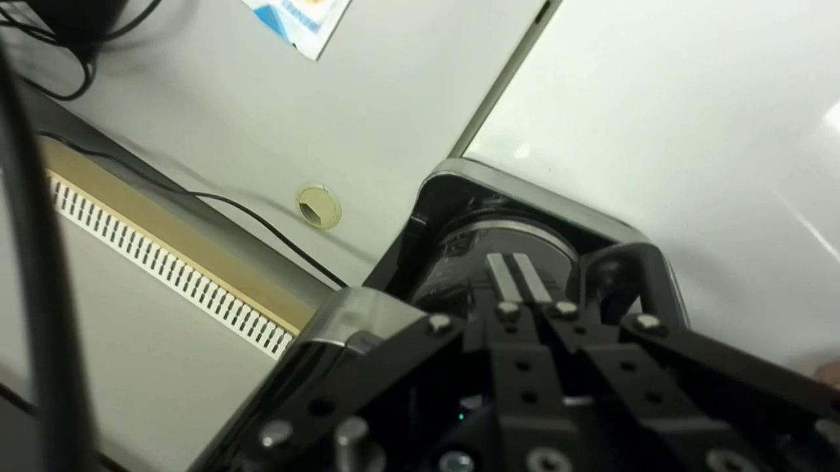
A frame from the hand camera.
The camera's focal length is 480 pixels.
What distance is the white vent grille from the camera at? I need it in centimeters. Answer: Around 63.3 centimetres.
